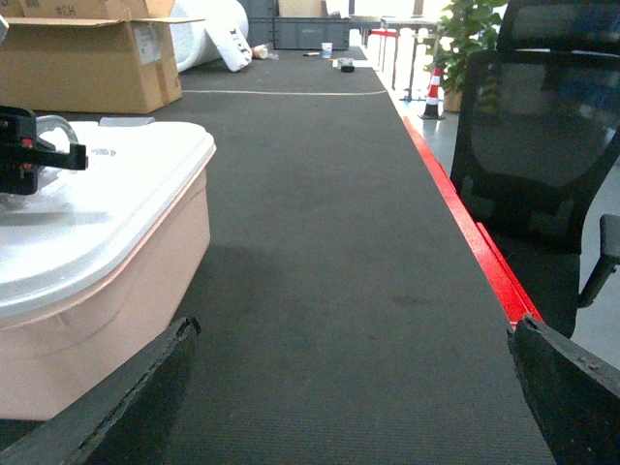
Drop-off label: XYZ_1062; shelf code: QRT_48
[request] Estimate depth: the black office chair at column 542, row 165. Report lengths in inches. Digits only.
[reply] 47.9
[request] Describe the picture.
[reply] A long dark table surface has a white-topped bin on the left and a cardboard box behind it, with a black mesh chair on the right and black gripper fingers at the bottom corners.
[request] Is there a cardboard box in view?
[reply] Yes, there is
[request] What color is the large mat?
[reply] Dark grey
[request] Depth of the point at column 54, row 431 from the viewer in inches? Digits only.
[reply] 2.6
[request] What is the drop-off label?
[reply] The drop-off label is XYZ_1062.
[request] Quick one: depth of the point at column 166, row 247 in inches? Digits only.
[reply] 14.0
